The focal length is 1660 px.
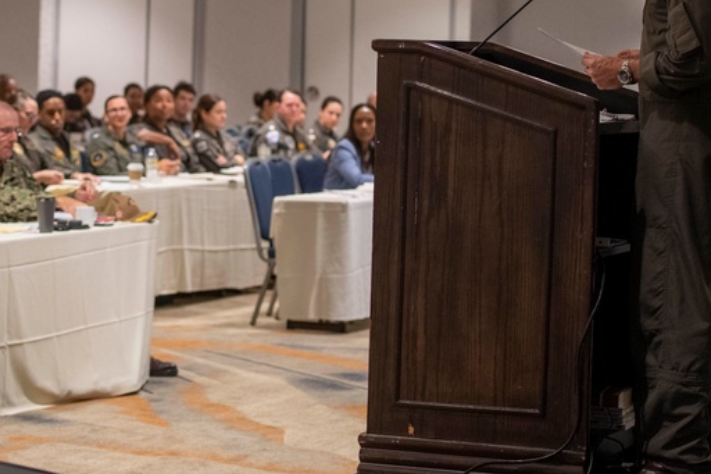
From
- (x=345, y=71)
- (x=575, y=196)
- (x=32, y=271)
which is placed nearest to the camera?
(x=575, y=196)

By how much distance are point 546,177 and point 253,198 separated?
5.39 metres

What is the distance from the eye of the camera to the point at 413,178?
151 inches

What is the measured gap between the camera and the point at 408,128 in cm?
384

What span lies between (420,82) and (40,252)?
2941 mm

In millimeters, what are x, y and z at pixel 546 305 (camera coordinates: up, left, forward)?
(-151, -426, 3741)

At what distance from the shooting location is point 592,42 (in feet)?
46.1

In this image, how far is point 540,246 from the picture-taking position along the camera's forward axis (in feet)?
12.3

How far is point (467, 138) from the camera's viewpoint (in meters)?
3.79

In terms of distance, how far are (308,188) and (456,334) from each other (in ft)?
20.4

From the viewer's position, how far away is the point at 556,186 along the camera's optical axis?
12.2 feet

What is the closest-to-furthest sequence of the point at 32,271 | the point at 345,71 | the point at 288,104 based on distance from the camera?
the point at 32,271 < the point at 288,104 < the point at 345,71

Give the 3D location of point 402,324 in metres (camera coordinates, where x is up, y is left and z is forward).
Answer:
(-0.20, -0.11, 3.87)

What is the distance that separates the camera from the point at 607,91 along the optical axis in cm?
423

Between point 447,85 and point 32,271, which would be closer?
point 447,85

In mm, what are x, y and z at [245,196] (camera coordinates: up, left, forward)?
(242, 665, 9969)

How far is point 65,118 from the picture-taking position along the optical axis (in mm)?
11271

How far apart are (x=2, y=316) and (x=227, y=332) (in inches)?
99.2

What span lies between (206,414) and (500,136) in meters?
3.17

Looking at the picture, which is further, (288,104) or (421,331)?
(288,104)

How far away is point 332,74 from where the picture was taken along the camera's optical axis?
1395 cm

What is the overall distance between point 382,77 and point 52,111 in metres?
6.35

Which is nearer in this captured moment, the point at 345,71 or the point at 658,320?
the point at 658,320
